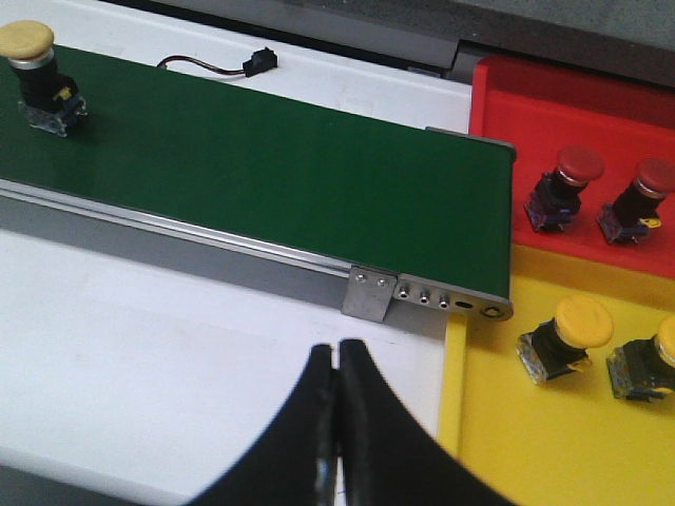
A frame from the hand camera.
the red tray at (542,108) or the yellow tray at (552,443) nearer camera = The yellow tray.
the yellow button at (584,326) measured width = 3.7 cm.
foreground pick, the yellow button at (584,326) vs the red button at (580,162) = The yellow button.
